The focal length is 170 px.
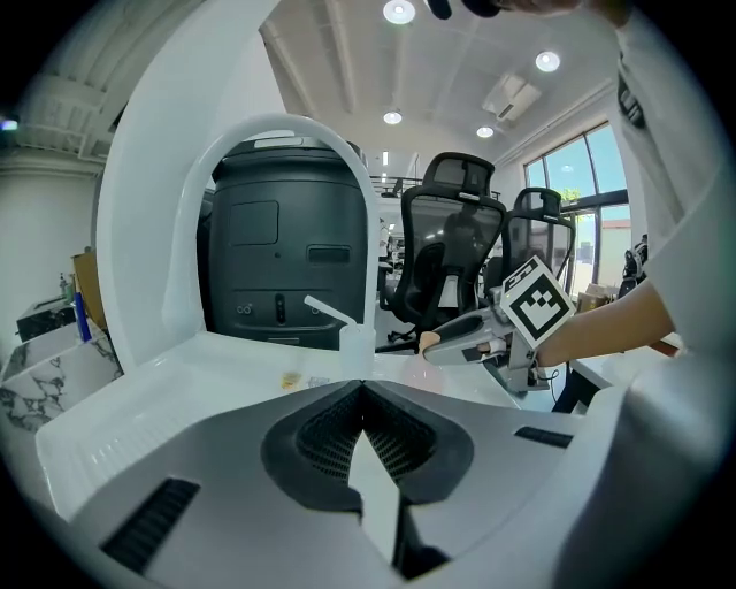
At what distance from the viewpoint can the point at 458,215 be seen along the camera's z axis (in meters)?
0.616

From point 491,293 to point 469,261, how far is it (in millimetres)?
607

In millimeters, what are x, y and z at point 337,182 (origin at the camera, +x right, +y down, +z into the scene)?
(-80, -311, 426)

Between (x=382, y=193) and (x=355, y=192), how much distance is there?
5.719 m

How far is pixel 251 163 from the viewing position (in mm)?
358

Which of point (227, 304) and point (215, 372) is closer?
point (215, 372)

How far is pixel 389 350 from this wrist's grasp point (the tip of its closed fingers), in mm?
1293

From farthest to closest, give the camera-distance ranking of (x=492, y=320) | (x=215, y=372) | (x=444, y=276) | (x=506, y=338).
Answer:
(x=444, y=276) > (x=215, y=372) > (x=492, y=320) > (x=506, y=338)

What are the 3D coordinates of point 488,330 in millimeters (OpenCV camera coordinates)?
(143, 42, 179)

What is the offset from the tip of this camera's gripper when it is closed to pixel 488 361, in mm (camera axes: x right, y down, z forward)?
(143, 30, 73)

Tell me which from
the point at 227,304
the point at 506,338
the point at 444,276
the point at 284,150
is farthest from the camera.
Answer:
the point at 444,276

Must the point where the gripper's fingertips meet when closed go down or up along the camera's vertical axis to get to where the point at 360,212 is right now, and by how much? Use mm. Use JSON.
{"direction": "up", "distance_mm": 291}

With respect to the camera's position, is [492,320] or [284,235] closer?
[492,320]

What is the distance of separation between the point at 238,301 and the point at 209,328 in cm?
14.4

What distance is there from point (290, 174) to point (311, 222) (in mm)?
150

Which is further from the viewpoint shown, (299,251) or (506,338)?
(299,251)

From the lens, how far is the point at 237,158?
31.7 centimetres

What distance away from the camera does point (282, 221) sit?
0.420 metres

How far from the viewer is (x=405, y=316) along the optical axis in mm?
883

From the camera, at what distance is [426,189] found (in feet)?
1.917

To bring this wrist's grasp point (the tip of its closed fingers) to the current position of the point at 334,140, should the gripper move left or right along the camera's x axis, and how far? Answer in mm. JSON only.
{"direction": "left", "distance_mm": 38}

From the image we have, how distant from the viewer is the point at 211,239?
0.390 metres

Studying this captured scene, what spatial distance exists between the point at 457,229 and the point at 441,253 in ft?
0.403

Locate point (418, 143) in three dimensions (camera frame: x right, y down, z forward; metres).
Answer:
(1.626, -4.805, 4.336)

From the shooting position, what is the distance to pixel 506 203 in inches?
188.00

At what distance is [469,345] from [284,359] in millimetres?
318

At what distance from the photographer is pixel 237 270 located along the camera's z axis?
1.390 ft
